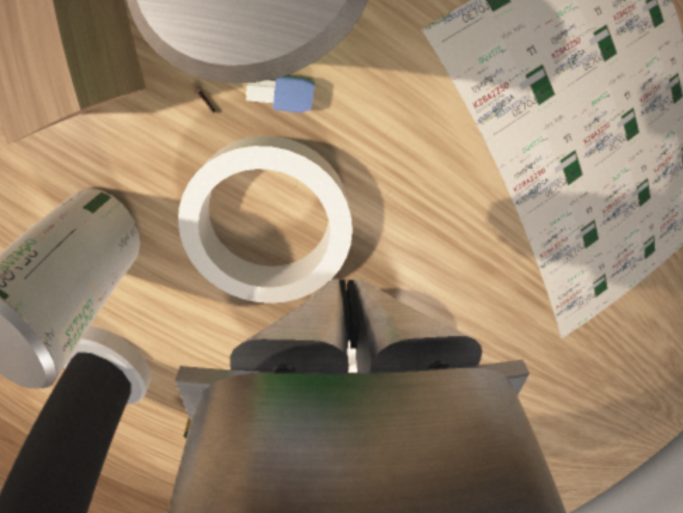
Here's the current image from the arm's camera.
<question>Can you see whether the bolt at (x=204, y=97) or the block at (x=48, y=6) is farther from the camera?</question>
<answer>bolt</answer>
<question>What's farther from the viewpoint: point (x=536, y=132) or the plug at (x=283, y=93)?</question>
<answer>point (x=536, y=132)</answer>
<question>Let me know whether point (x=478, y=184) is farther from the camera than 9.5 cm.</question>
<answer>Yes</answer>
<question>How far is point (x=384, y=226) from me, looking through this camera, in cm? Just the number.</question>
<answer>23.4</answer>
